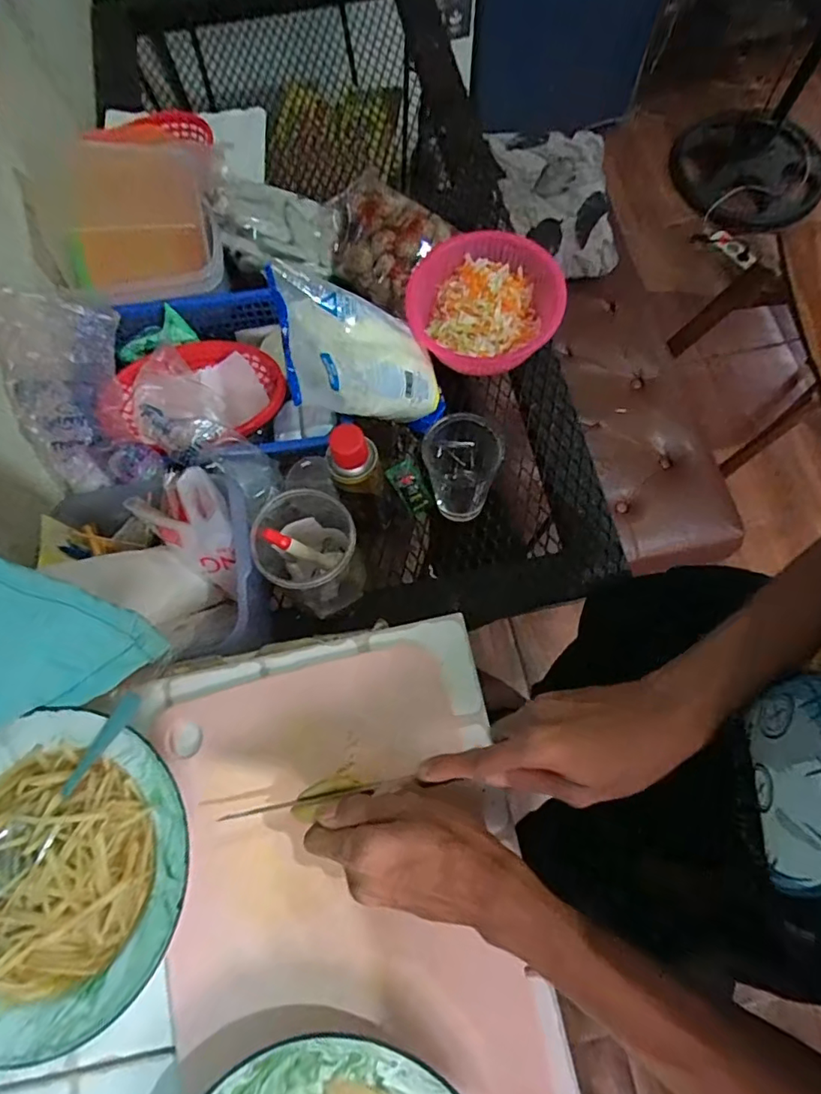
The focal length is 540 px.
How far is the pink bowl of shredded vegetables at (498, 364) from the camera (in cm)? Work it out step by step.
Opposite edges: (405, 304), (566, 304)
Physical size ≈ 20.4 cm
Apparent size = 566 - 405 = 161 px
Depth = focal length · physical size / apparent size = 540 · 20.4 / 161 = 68.4 cm
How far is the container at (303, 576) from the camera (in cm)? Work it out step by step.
Opposite edges: (316, 489), (316, 617)
Physical size ≈ 13.3 cm
Apparent size = 617 - 489 = 128 px
Depth = focal length · physical size / apparent size = 540 · 13.3 / 128 = 56.1 cm
